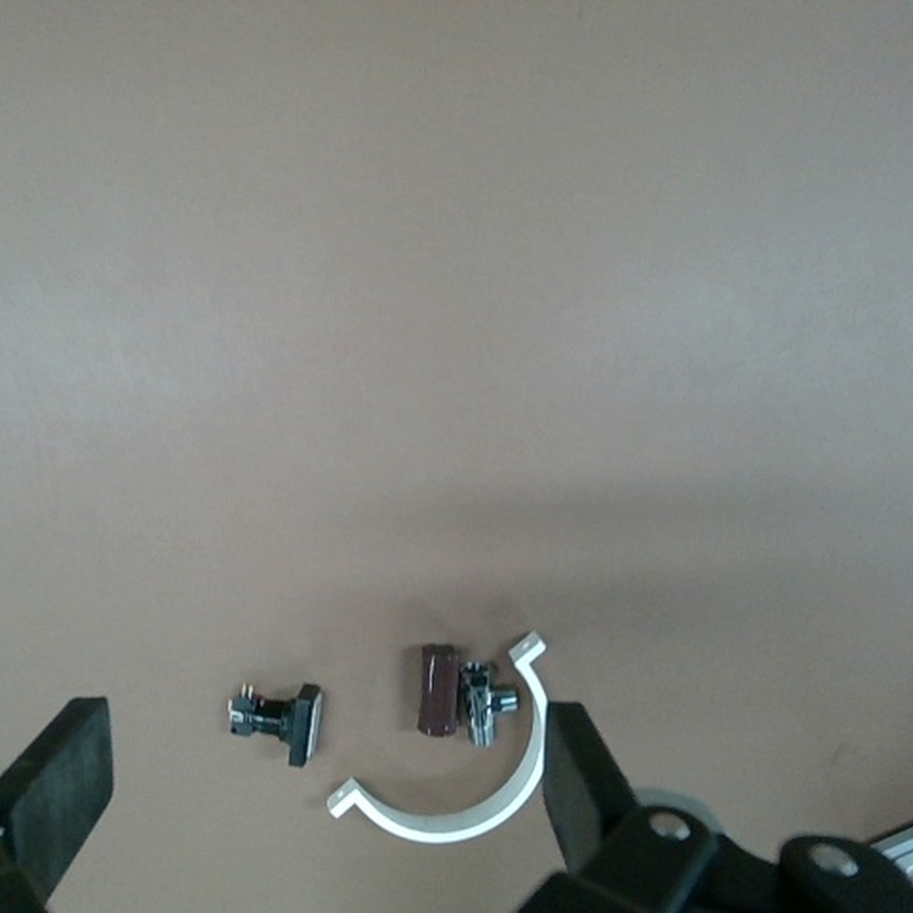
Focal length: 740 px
Work out where to send the fingers, relative to themselves, to reach the white curved clamp located at 463,826.
a. left: 7.6 cm, down: 23.9 cm and forward: 36.1 cm
b. right: 7.6 cm, up: 23.9 cm and forward: 36.1 cm
c. left: 7.6 cm, up: 23.9 cm and forward: 36.1 cm
d. right: 7.6 cm, down: 23.9 cm and forward: 36.1 cm
=> d
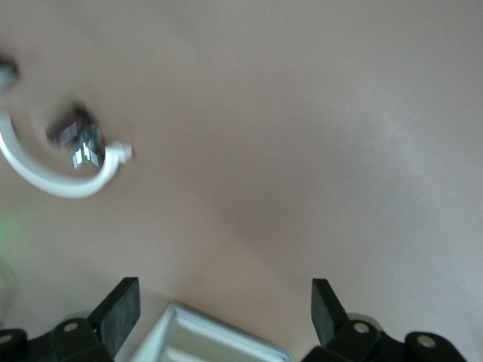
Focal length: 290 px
Work out where to send the fingers, relative to themselves, to reach the white curved clamp located at 61,185.
a. left: 26.0 cm, down: 3.7 cm and forward: 26.9 cm
b. right: 26.0 cm, up: 3.7 cm and forward: 26.9 cm
c. right: 26.0 cm, down: 3.7 cm and forward: 26.9 cm
d. left: 26.0 cm, up: 3.7 cm and forward: 26.9 cm
=> d
